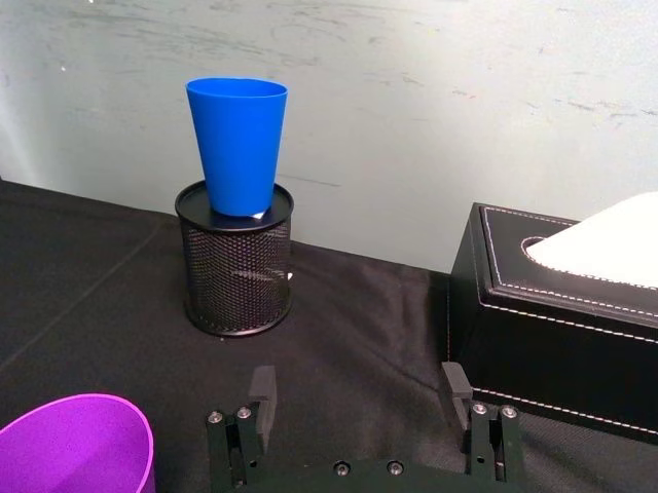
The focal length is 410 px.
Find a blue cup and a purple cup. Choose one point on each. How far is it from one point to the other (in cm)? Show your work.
Blue cup: pixel (236, 112), depth ≈ 22.8 cm
Purple cup: pixel (87, 442), depth ≈ 17.8 cm
Offset in the image plane ≈ 17.2 cm
Depth offset = 22.8 − 17.8 = 5.0 cm
Straight-line distance = √(offset in the image plane² + depth offset²) = √(17.2² + 5.0²) = 17.9 cm
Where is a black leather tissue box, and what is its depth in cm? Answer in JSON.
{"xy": [560, 344], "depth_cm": 24.0}
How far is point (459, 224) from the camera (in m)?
0.659
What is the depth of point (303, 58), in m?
0.587
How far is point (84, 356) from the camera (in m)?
0.283
